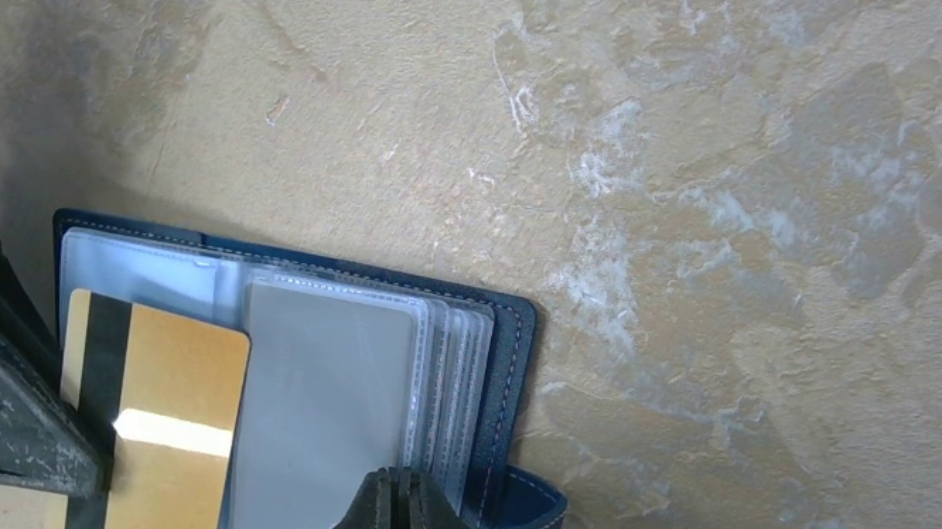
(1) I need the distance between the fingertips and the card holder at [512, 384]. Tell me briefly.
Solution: My estimate: 3 centimetres.
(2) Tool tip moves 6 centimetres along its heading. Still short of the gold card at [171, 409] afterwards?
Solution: no
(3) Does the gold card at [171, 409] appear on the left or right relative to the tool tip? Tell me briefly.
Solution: Left.
